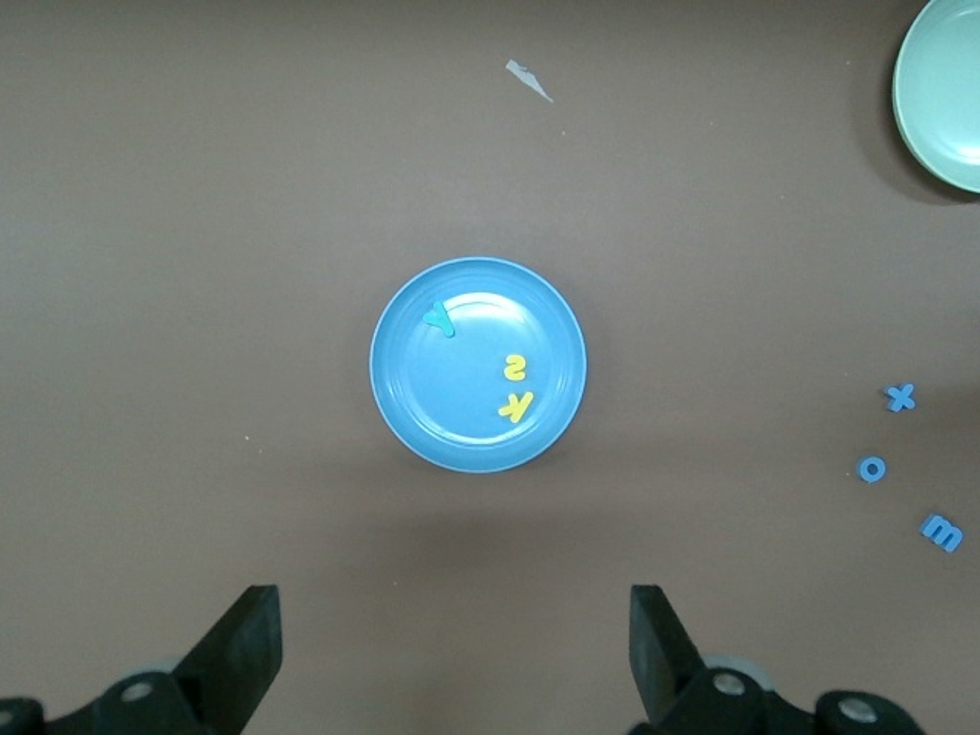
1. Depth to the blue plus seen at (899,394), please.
22.2 in
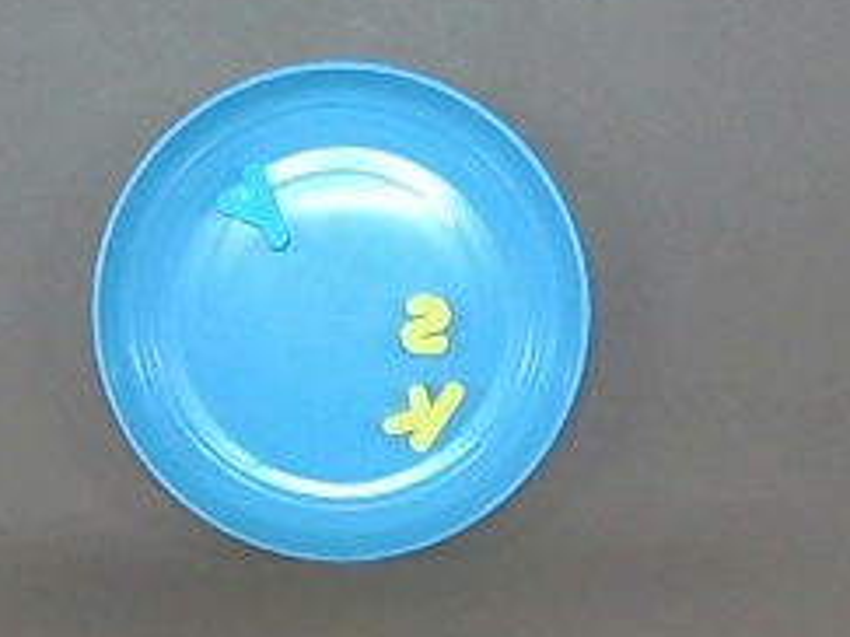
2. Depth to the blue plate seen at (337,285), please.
21.8 in
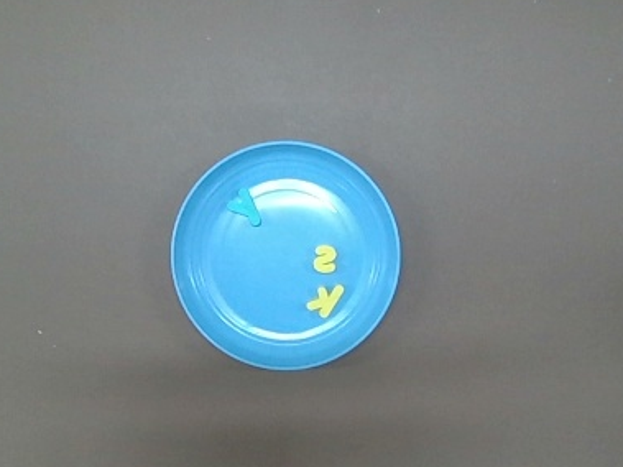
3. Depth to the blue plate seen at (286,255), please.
22.3 in
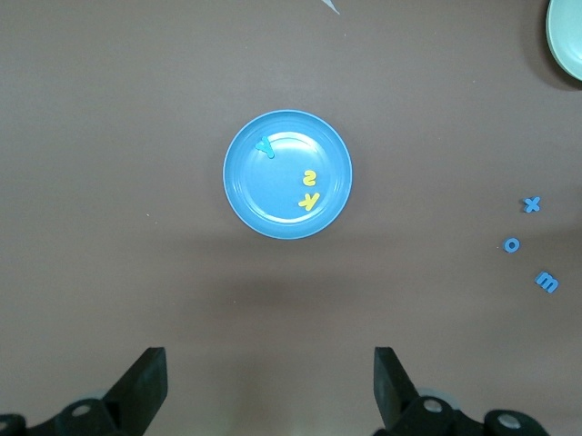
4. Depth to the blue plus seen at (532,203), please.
22.7 in
